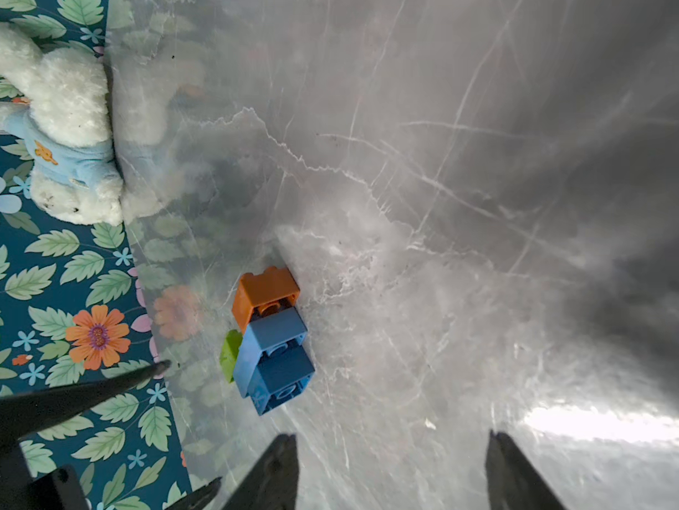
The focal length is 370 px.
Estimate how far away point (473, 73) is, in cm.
12.3
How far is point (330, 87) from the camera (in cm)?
17.8
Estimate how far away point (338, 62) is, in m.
0.170
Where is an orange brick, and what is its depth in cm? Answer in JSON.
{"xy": [269, 293], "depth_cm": 23.0}
